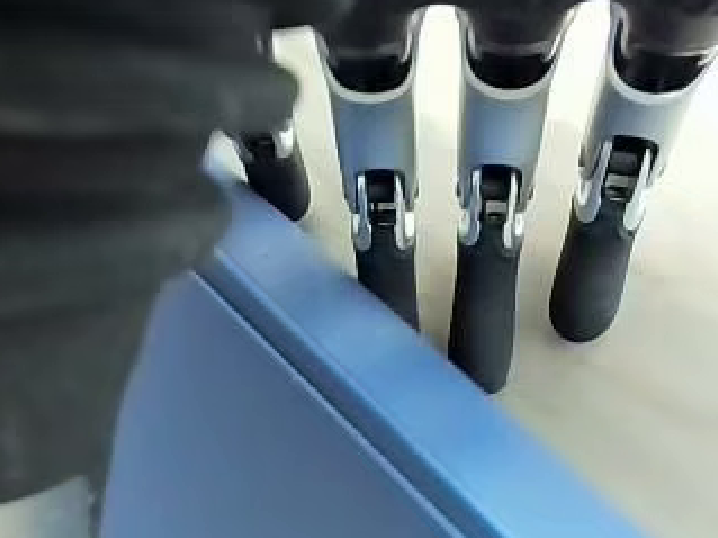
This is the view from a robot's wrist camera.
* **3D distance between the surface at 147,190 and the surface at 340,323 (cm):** 6.1
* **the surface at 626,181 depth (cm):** 12.4
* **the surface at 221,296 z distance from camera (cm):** 11.3
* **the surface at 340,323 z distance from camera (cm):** 11.2
